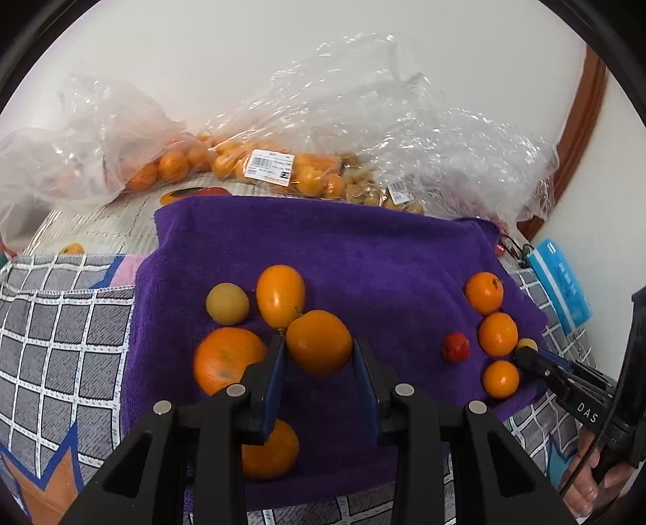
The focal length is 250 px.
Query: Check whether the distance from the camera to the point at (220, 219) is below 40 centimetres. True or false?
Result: True
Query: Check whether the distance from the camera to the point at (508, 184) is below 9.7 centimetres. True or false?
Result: False
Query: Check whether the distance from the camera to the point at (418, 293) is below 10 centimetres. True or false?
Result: False
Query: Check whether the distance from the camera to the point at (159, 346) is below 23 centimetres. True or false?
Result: True
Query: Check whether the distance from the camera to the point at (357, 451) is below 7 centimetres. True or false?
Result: False
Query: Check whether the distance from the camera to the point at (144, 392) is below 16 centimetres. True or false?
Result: True
